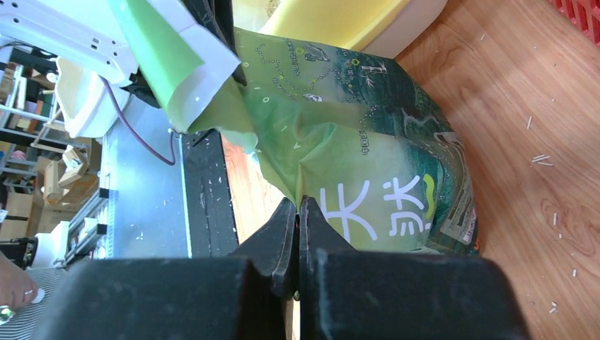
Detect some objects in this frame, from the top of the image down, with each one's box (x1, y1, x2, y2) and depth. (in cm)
- yellow plastic bin: [233, 0, 447, 58]; 28.4 cm
- white plastic container: [55, 57, 130, 138]; 91.5 cm
- cardboard box: [58, 139, 101, 190]; 231.7 cm

